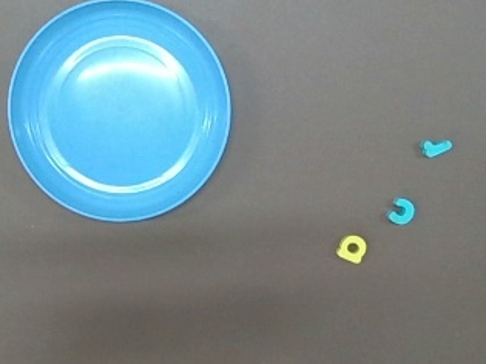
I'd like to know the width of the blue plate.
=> 19.8 cm
